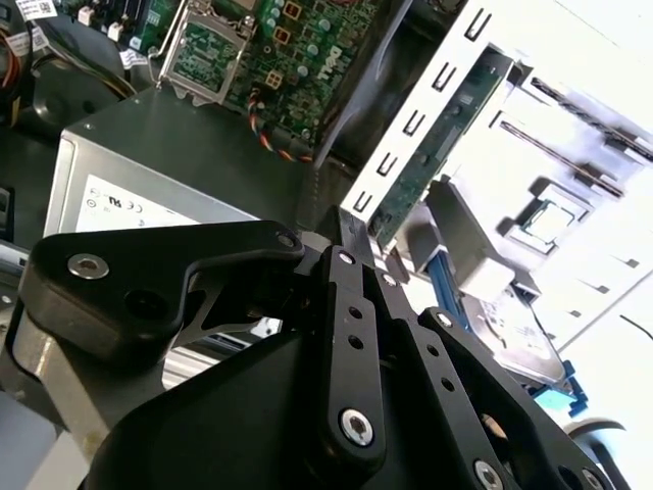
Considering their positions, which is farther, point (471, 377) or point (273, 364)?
point (471, 377)

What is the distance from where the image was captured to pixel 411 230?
1.301ft

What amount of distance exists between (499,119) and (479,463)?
308 mm

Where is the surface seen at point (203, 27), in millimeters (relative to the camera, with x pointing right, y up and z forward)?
(-91, 162, 298)

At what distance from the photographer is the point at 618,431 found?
1943 mm

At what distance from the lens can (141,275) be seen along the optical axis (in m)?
0.076

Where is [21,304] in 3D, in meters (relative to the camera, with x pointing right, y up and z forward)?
(-0.054, -0.011, 0.072)

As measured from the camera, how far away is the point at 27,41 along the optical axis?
0.282 m

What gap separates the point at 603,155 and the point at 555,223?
0.227 feet

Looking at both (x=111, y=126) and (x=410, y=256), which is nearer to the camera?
(x=111, y=126)

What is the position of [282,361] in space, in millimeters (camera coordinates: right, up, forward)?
(-8, -23, 78)

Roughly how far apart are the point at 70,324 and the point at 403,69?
167mm

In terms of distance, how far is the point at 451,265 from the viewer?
36.3cm

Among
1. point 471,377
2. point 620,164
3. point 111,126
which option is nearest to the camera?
point 471,377

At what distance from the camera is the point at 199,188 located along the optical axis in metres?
0.218

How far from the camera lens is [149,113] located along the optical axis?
0.258m

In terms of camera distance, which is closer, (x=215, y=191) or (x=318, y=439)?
(x=318, y=439)

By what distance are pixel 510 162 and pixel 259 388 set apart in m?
0.351

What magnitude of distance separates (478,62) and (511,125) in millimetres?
64

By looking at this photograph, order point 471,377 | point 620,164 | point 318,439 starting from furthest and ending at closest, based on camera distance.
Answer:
point 620,164 → point 471,377 → point 318,439

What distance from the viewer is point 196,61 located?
1.021 feet

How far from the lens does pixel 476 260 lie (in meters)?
0.257
